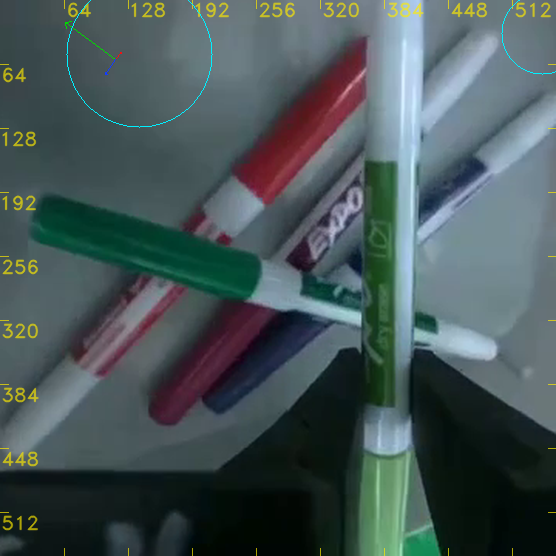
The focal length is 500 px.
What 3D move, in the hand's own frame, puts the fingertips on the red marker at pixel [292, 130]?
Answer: Left by 23 millimeters, then up by 47 millimeters, then forward by 36 millimeters
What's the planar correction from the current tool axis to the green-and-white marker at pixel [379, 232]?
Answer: Left by 3 millimeters, then up by 31 millimeters
